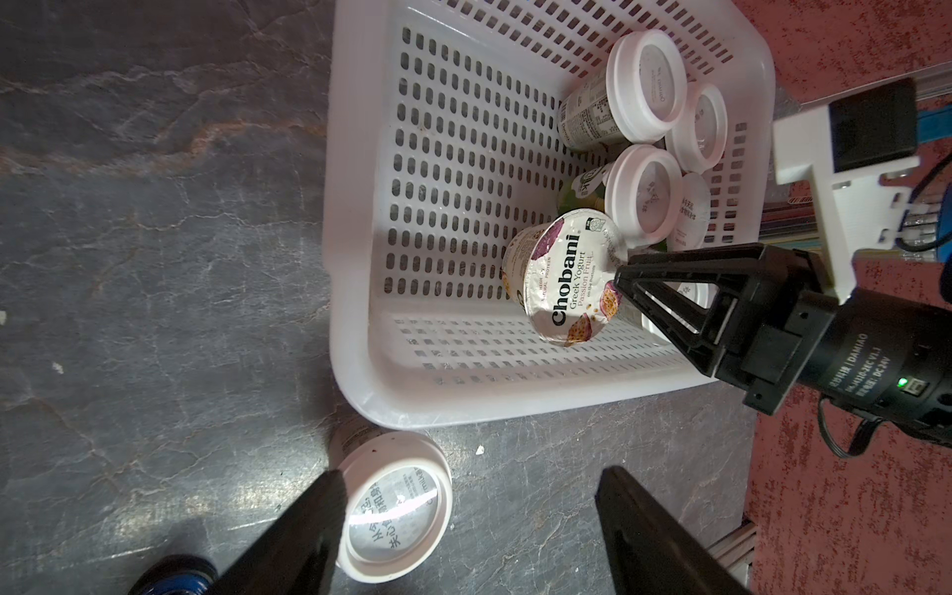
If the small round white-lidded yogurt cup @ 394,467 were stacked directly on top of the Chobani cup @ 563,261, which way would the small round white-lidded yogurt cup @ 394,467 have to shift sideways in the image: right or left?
right
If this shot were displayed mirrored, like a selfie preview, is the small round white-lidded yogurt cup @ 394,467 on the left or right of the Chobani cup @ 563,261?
right
